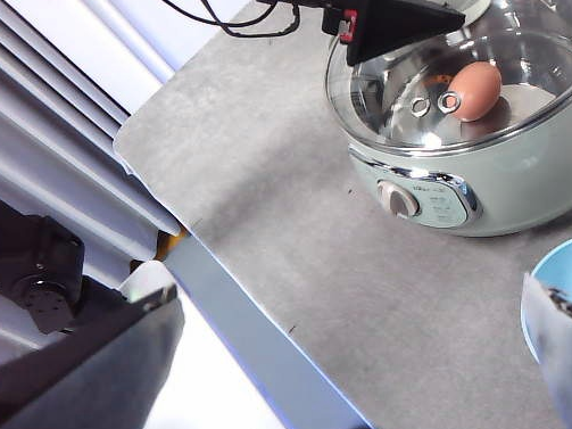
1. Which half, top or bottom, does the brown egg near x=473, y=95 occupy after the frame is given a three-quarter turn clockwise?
Top.
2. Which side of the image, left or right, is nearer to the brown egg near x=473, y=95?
Right.
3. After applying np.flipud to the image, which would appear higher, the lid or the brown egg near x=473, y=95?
The brown egg.
